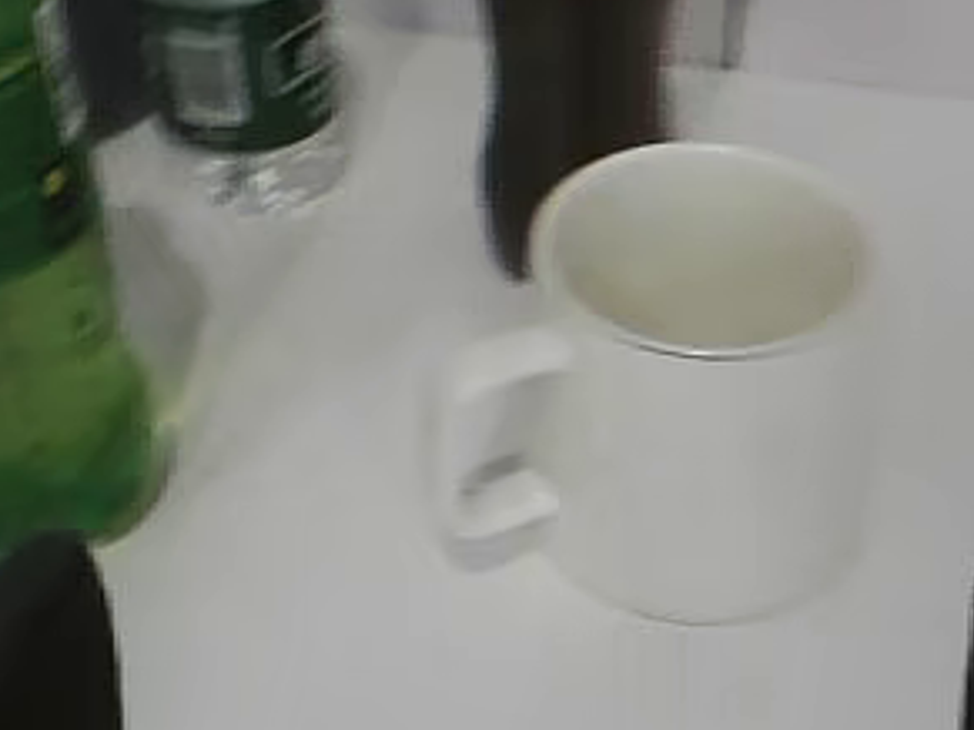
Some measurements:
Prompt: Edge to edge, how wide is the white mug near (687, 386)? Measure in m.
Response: My estimate is 0.090 m.

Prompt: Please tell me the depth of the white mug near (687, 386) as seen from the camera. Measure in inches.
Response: Around 13.5 in.

